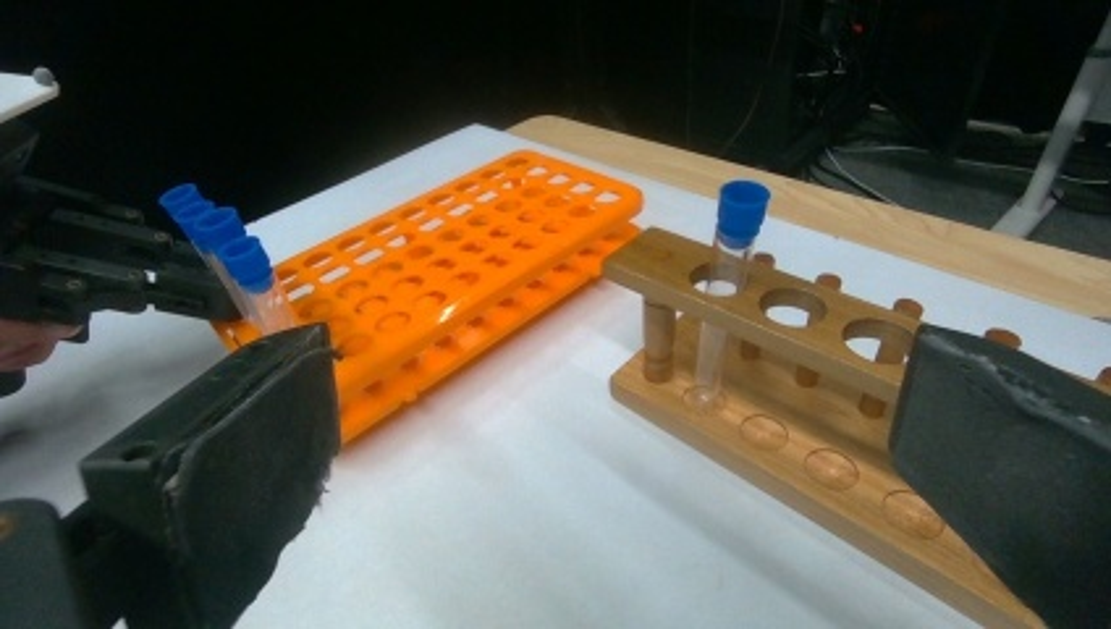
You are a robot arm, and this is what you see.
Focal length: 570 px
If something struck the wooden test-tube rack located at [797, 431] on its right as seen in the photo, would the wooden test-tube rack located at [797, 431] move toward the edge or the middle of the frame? the middle
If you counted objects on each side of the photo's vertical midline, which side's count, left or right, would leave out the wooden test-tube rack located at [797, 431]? left
